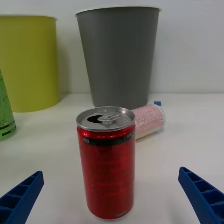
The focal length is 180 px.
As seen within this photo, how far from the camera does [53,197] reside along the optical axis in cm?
21.1

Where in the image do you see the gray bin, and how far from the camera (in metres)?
(119, 56), 0.411 metres

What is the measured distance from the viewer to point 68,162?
273mm

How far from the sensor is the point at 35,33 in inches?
16.94

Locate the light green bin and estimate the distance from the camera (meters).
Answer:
(29,62), 0.447 meters

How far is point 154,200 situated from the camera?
0.662 ft

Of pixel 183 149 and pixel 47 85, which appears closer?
pixel 183 149

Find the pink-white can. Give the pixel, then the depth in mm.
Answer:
(148, 119), 315 mm

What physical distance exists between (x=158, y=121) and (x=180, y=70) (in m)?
0.32

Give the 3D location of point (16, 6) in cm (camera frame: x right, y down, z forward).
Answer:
(-28.9, -32.1, 56.8)

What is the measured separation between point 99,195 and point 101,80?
322 millimetres

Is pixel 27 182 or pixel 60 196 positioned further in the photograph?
pixel 60 196

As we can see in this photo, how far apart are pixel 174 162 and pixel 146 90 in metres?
0.26

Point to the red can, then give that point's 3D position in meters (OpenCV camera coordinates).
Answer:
(107, 165), at (-0.004, 0.044, 0.149)

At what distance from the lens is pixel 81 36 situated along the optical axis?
17.28 inches

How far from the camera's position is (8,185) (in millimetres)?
233

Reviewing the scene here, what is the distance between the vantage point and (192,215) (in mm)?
182

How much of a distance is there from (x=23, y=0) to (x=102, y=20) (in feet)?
1.12

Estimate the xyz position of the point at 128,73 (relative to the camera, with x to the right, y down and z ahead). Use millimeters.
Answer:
(37, -90, 430)

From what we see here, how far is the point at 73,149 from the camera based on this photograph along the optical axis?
0.31 metres
